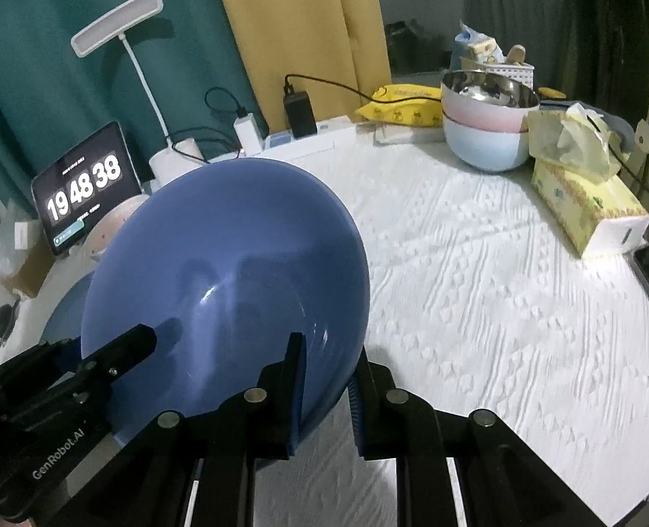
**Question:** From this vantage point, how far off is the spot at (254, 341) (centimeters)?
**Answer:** about 17.7 cm

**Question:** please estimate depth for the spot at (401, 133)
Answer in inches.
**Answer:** about 14.6 in

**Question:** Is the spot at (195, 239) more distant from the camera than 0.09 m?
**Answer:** yes

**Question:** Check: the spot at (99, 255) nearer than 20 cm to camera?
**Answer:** no

